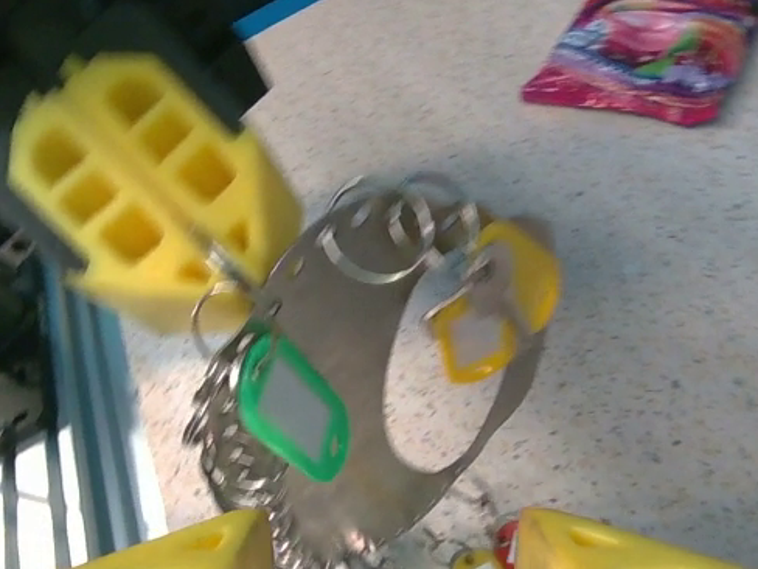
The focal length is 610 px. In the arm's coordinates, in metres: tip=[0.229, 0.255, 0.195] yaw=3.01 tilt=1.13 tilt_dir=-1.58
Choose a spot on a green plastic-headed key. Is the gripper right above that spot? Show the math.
Green plastic-headed key: pixel (291, 408)
Spot straight below the gripper: below the image
Offset right in the image ≈ -0.027 m
Offset up in the image ≈ 0.037 m
Image right, in the arm's axes = (cos(yaw), sin(yaw)) = (cos(3.01), sin(3.01)) = (-0.991, 0.131)
Image up, in the arm's axes = (-sin(yaw), cos(yaw)) = (-0.131, -0.991)
Move = offset right × image right + offset up × image up = -0.027 × (-0.991, 0.131) + 0.037 × (-0.131, -0.991) = (0.022, -0.040) m
New position = tip + move = (0.229, 0.255) + (0.022, -0.040) = (0.251, 0.215) m
Length of the move = √(0.022² + (-0.040)²) = 0.046 m
Lined up (within 0.02 m)? 0.046 ≥ 0.02, so no
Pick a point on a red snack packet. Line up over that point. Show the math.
Red snack packet: pixel (656, 42)
Spot straight below the gripper: below the image
Offset right in the image ≈ 0.140 m
Offset up in the image ≈ 0.344 m
Image right, in the arm's axes = (cos(yaw), sin(yaw)) = (cos(3.01), sin(3.01)) = (-0.991, 0.131)
Image up, in the arm's axes = (-sin(yaw), cos(yaw)) = (-0.131, -0.991)
Move = offset right × image right + offset up × image up = 0.140 × (-0.991, 0.131) + 0.344 × (-0.131, -0.991) = (-0.184, -0.323) m
New position = tip + move = (0.229, 0.255) + (-0.184, -0.323) = (0.045, -0.068) m
Length of the move = √((-0.184)² + (-0.323)²) = 0.372 m
Lined up before the move (within 0.02 m)? 0.372 ≥ 0.02, so no
